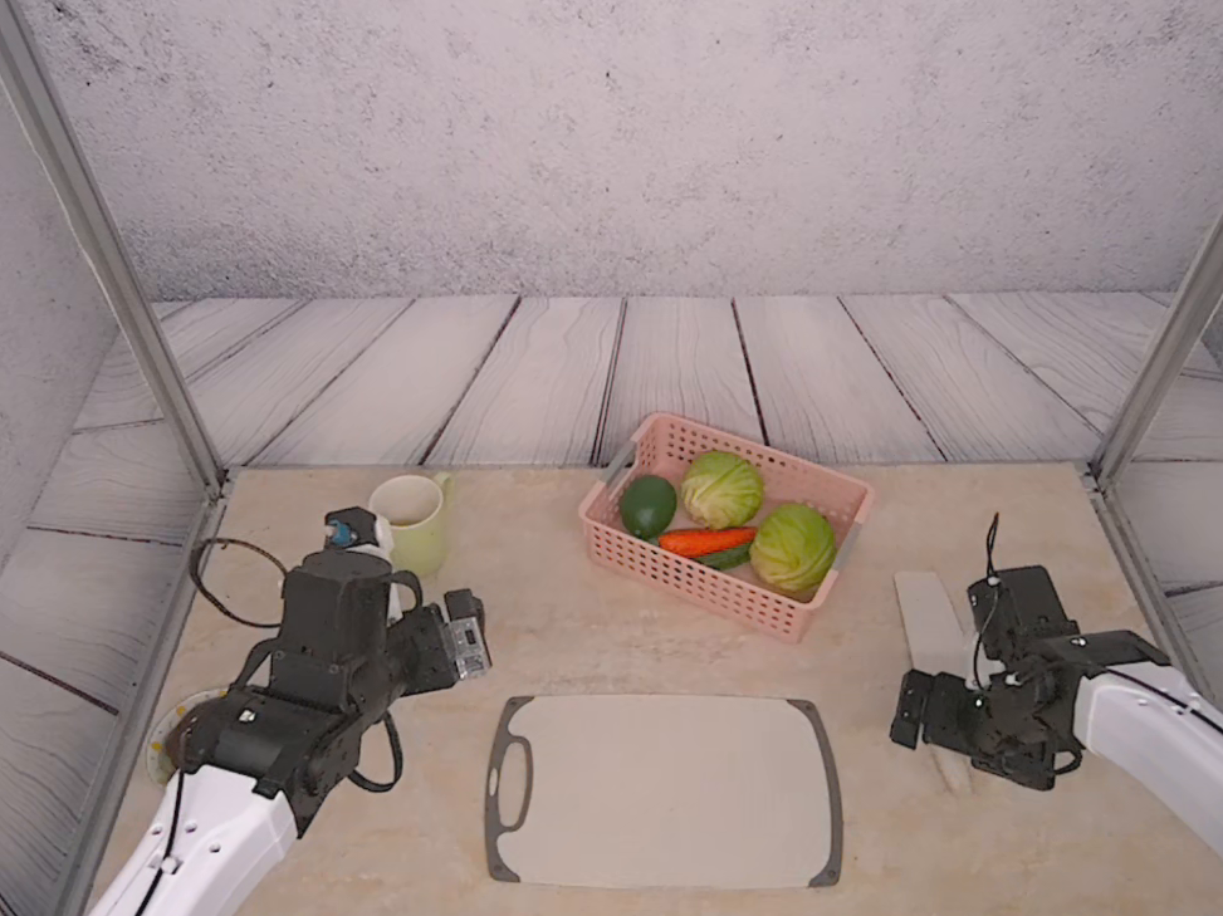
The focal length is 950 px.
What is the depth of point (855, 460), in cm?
127.0
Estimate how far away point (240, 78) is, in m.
0.897
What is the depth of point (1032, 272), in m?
1.057
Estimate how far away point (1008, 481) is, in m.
1.232
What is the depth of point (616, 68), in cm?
89.7
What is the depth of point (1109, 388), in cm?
117.7
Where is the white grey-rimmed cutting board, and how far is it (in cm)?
(733, 790), 94.7 cm
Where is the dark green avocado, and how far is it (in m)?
(646, 508), 1.149 m
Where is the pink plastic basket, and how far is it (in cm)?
(659, 446), 121.6 cm
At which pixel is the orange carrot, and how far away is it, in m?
(685, 544), 1.128 m
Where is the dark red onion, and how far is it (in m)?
(177, 739), 0.919 m
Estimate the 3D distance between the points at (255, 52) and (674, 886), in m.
0.864
